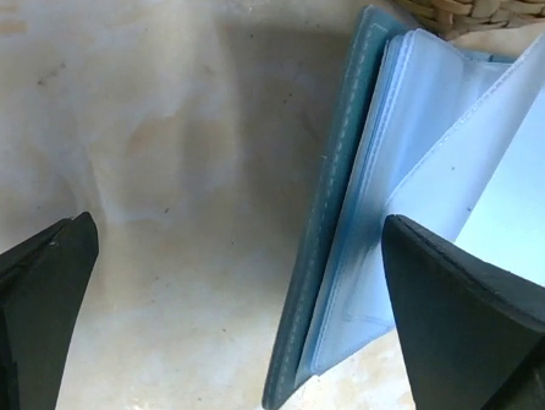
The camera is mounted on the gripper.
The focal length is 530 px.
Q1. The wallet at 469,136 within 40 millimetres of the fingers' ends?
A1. No

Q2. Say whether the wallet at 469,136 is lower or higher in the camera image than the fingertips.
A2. Higher

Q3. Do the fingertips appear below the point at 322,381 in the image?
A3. No

